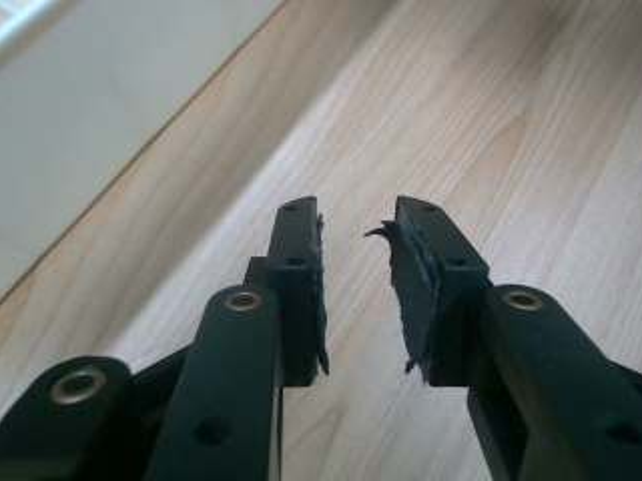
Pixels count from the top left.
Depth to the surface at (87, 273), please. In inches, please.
6.2 in

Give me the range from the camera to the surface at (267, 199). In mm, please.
170 mm

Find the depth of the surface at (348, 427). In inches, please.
5.6 in

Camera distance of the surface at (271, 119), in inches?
7.2 in

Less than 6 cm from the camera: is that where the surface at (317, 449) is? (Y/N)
N

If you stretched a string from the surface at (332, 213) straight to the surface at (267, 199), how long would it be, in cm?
2.6 cm

